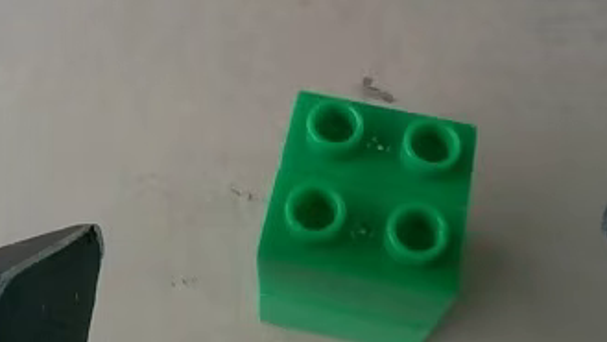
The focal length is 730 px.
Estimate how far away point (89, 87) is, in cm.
16.3
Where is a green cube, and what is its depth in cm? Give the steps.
Position in the image: (366, 219)
Opposite edges: (269, 204), (464, 244)
Size in the image = sqrt((464 - 269)^2 + (244 - 204)^2) = 199 px
Physical size ≈ 3.0 cm
Depth = focal length * physical size / size in the image = 730 * 3.0 / 199 = 11.0 cm
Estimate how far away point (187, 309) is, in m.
0.141
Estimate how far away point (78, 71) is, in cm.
16.5
